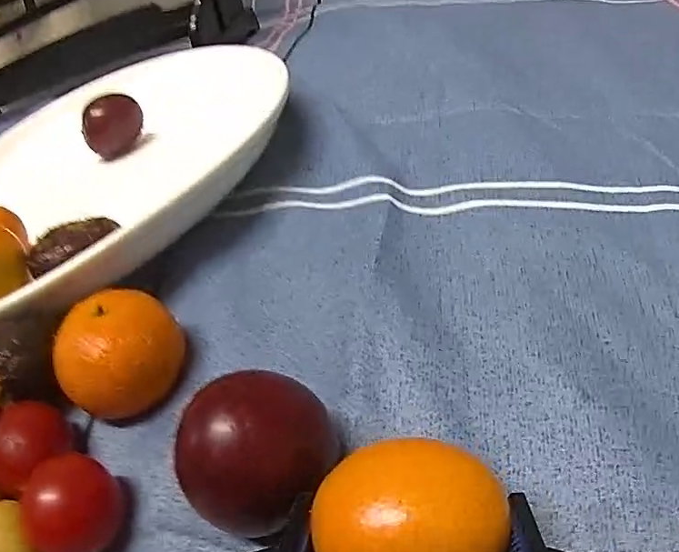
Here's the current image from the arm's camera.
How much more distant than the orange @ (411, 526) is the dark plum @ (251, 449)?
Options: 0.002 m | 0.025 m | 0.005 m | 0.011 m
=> 0.025 m
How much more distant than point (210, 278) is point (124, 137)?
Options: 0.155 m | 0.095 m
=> 0.095 m
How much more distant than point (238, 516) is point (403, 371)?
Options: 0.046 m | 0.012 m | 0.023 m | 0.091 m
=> 0.046 m
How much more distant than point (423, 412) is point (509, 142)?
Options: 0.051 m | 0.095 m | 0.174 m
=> 0.095 m
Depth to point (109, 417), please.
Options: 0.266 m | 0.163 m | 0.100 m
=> 0.163 m
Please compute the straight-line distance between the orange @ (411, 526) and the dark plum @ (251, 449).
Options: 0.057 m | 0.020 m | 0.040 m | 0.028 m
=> 0.040 m
